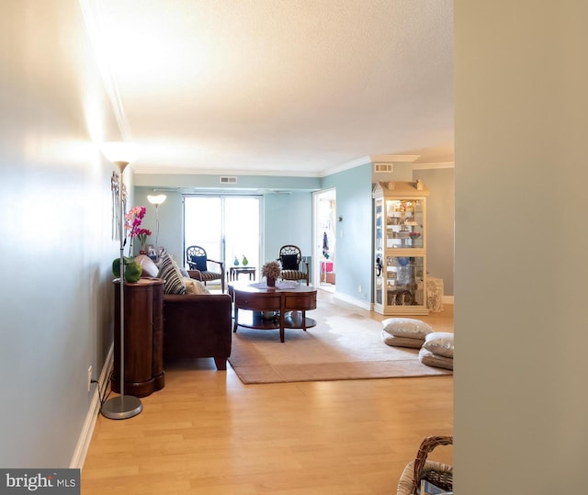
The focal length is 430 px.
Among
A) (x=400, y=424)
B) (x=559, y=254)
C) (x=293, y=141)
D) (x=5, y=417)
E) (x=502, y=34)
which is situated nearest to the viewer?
(x=559, y=254)

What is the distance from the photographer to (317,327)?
5781 mm

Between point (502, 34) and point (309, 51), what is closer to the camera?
point (502, 34)

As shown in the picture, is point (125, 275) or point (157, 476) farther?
point (125, 275)

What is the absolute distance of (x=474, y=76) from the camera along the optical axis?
101 cm

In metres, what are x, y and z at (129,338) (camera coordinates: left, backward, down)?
(1.22, -3.22, 0.68)

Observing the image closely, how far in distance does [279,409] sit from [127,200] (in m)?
4.45

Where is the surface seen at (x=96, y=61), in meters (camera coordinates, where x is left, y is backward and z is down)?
(1.35, -2.98, -1.28)

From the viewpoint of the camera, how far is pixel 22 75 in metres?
1.28

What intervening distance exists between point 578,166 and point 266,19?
90.7 inches

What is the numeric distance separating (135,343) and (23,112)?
89.8 inches

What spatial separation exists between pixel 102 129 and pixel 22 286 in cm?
227

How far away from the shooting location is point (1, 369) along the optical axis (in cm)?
111

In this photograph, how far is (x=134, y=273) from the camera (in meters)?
3.24

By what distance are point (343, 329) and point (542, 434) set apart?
4935 millimetres

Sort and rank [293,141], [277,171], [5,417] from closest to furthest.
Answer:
[5,417] < [293,141] < [277,171]

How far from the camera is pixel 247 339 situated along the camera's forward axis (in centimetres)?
512

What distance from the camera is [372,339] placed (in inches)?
204

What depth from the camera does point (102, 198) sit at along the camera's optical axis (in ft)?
10.8

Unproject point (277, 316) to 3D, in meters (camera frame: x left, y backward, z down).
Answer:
(0.21, -5.76, 0.91)

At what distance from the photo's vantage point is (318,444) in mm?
2533

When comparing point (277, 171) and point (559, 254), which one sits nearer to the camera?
point (559, 254)

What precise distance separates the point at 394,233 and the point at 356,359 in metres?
2.97
